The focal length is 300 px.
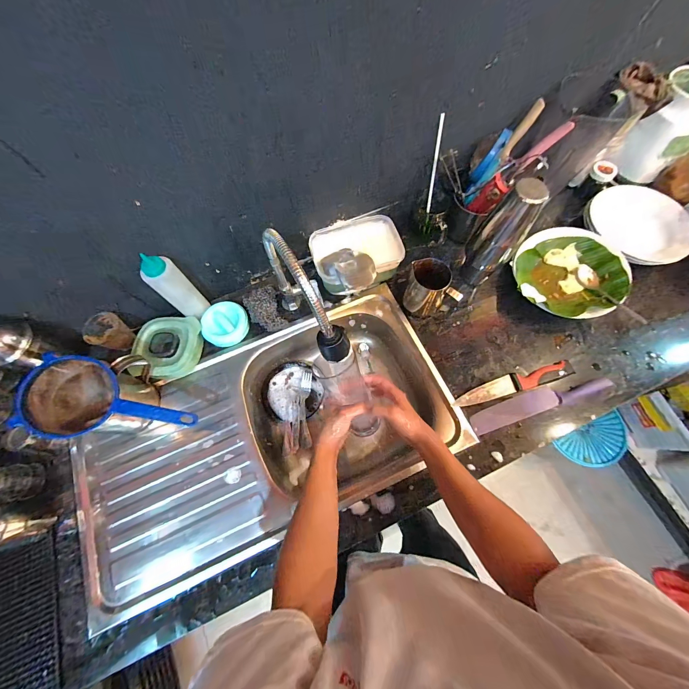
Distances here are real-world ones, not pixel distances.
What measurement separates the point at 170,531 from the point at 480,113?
0.991 metres

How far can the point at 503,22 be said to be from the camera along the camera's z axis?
48.3 cm

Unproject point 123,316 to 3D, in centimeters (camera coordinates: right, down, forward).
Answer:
(-49.5, -6.3, 66.7)

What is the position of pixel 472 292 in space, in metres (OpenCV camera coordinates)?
(0.309, -0.124, 0.718)

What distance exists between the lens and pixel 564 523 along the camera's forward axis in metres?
1.337

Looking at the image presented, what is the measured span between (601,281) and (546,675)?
730 millimetres

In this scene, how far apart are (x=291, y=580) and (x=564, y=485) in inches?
59.26

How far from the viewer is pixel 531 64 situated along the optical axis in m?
0.559

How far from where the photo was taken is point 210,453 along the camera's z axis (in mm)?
588

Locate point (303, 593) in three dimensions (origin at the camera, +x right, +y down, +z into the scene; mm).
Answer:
(-52, 313, 374)

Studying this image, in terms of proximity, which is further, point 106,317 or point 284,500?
point 106,317

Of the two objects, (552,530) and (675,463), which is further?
(552,530)

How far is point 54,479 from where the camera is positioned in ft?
1.855

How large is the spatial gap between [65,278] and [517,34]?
0.907 metres

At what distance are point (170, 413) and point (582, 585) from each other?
605 mm

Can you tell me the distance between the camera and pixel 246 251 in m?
0.651

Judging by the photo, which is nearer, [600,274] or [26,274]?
[26,274]

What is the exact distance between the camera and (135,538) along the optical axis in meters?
0.547

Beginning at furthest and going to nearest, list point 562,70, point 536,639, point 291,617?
point 562,70, point 291,617, point 536,639

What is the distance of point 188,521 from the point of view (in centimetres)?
55.2

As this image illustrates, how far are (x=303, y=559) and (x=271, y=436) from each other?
12.53 inches

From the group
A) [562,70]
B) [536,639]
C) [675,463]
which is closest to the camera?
[536,639]

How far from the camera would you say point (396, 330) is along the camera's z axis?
0.683m
